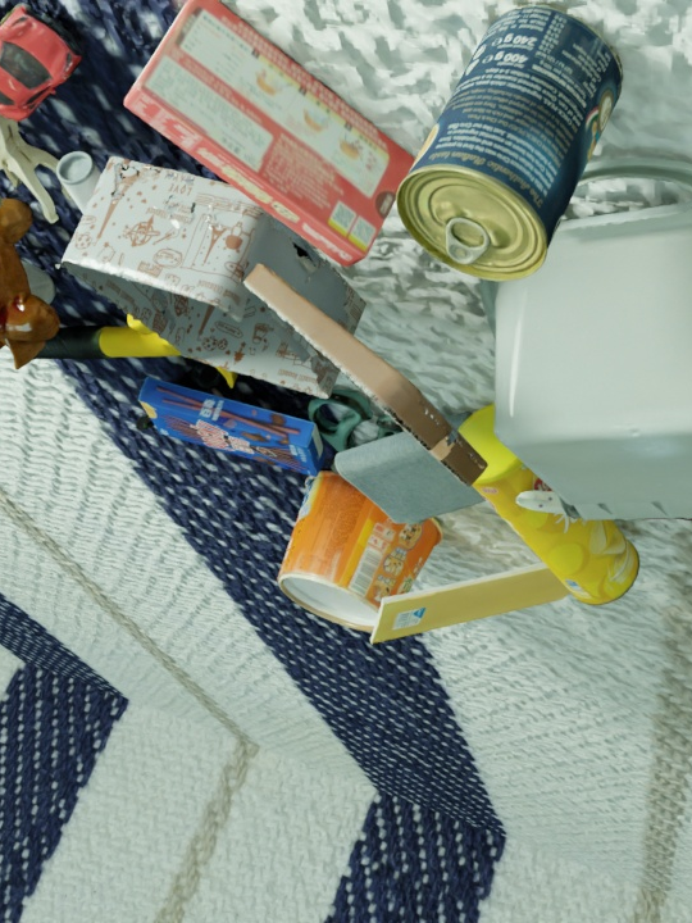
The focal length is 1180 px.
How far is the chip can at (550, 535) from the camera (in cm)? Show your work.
Edges: (466, 418), (624, 594)
True span across the view ≈ 19.2 cm
Apparent span = √((624 - 466)² + (594 - 418)²) = 237 px
Depth = focal length × true span / apparent span = 1180 × 19.2 / 237 = 95.6 cm
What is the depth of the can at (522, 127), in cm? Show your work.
Edges: (576, 19), (453, 268)
True span across the view ≈ 13.3 cm
Apparent span = √((576 - 453)² + (268 - 19)²) = 278 px
Depth = focal length × true span / apparent span = 1180 × 13.3 / 278 = 56.5 cm
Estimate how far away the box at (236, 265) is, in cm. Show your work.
Edges: (60, 161), (486, 465)
True span across the view ≈ 33.5 cm
Apparent span = √((486 - 60)² + (465 - 161)²) = 523 px
Depth = focal length × true span / apparent span = 1180 × 33.5 / 523 = 75.6 cm
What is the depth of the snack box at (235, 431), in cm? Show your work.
Edges: (139, 401), (332, 455)
True span across the view ≈ 17.8 cm
Apparent span = √((332 - 139)² + (455 - 401)²) = 200 px
Depth = focal length × true span / apparent span = 1180 × 17.8 / 200 = 105.0 cm
